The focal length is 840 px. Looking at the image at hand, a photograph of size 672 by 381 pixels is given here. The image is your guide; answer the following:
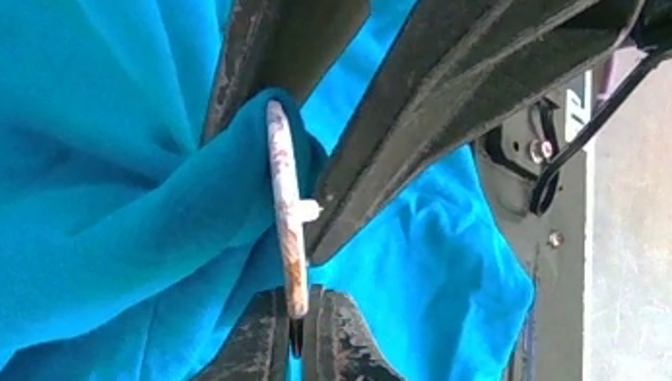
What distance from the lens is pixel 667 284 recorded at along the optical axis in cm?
60.6

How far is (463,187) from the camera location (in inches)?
16.00

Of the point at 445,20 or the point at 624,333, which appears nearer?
the point at 445,20

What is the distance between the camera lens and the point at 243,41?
0.14m

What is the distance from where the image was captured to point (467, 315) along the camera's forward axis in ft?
1.31

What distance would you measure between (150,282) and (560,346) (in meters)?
0.38

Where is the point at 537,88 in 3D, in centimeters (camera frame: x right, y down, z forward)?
(3.9, -2.0, 16.2)

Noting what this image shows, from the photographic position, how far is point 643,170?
60.1 cm

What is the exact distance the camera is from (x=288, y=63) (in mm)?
151

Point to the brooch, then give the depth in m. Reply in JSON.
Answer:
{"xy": [286, 205], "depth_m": 0.131}

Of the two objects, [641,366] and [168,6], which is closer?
[168,6]

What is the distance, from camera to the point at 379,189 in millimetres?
146

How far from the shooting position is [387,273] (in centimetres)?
38.5

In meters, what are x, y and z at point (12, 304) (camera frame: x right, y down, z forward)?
(-0.061, 0.021, 0.156)

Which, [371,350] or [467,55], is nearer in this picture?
[371,350]

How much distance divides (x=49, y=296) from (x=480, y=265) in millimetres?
274
